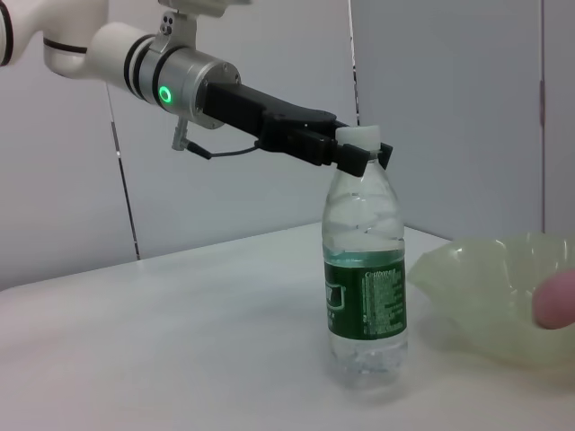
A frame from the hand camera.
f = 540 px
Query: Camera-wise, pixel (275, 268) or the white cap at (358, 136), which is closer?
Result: the white cap at (358, 136)
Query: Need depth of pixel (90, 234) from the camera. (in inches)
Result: 32.2 inches
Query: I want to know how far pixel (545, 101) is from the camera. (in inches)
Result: 22.5 inches
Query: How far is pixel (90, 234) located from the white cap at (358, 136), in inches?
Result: 21.9 inches
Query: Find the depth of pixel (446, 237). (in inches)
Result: 30.6 inches
